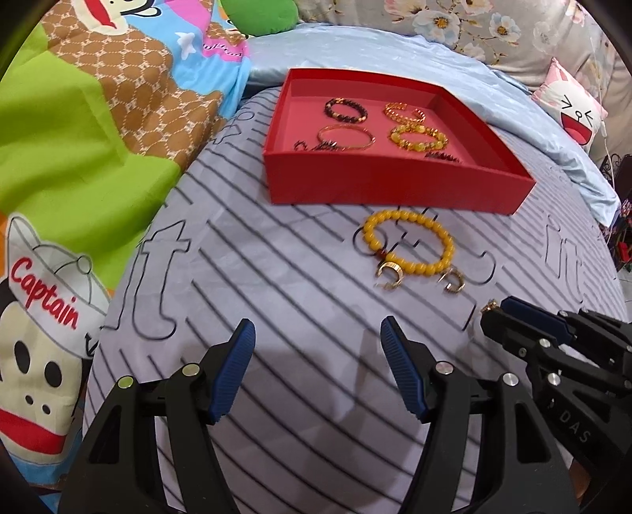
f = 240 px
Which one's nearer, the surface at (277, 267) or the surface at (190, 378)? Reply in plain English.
Of the surface at (277, 267) and the surface at (190, 378), the shallower in depth is the surface at (190, 378).

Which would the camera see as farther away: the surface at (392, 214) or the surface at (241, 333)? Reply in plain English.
Of the surface at (392, 214) and the surface at (241, 333), the more distant from the viewpoint is the surface at (392, 214).

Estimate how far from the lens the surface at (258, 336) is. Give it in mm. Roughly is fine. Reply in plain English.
The estimated depth of the surface at (258, 336) from the camera is 134 millimetres.

